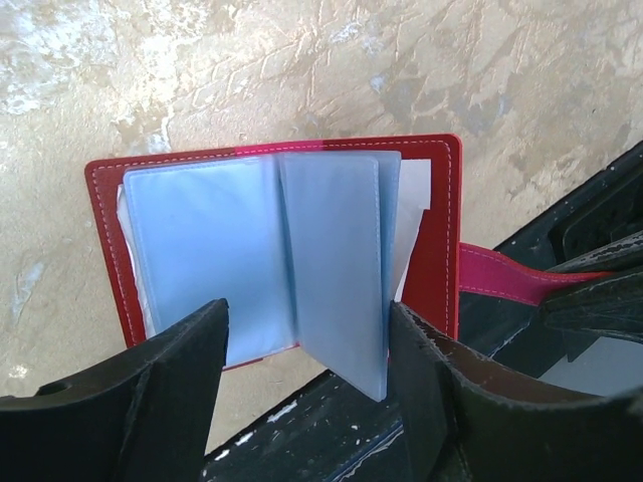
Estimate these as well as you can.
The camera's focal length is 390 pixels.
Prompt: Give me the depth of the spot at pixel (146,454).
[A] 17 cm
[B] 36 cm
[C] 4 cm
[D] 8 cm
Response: D

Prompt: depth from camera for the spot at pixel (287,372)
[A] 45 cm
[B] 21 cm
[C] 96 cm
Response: B

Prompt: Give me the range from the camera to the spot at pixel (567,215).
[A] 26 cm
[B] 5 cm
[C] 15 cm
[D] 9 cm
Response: A

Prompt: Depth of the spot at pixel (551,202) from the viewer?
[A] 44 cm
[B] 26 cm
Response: B

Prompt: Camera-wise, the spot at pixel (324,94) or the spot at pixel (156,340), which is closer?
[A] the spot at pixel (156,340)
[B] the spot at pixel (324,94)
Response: A

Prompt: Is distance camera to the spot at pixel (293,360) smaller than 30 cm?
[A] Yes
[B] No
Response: A

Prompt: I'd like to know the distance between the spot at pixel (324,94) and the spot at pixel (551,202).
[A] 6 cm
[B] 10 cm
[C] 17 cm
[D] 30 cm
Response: C

